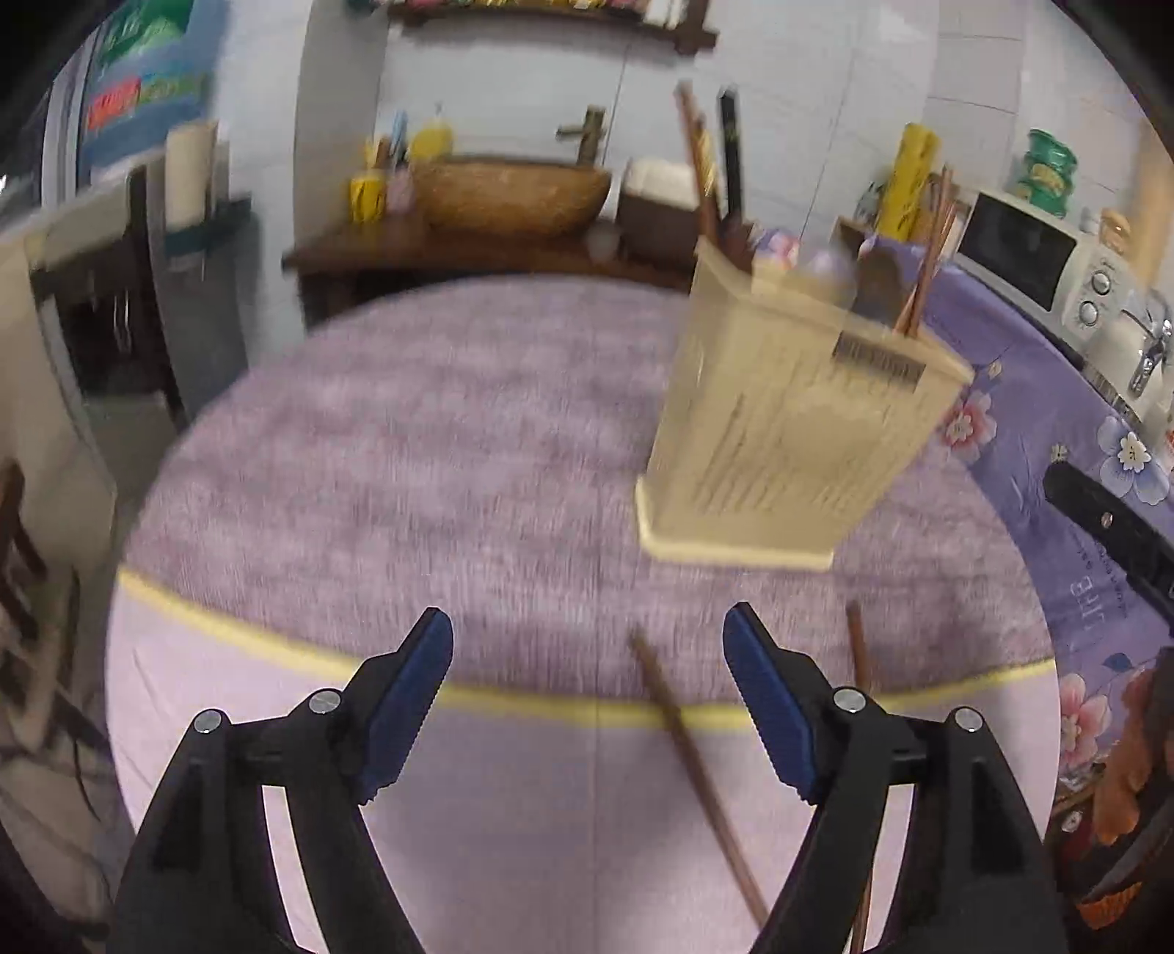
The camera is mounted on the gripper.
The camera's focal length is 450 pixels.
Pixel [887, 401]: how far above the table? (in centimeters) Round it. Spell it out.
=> Twelve centimetres.
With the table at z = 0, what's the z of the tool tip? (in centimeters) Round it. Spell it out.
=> Seven centimetres.
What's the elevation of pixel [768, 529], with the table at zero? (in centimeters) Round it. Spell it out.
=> Three centimetres.
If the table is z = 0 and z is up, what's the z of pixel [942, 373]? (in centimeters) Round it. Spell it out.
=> Fifteen centimetres.
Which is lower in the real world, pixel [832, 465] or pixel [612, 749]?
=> Pixel [612, 749].
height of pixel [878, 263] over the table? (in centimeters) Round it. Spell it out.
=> Eighteen centimetres.
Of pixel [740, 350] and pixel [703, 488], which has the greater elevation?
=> Pixel [740, 350].
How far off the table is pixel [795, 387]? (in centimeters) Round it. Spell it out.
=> Twelve centimetres.
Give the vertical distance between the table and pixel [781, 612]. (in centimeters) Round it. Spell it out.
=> Zero centimetres.
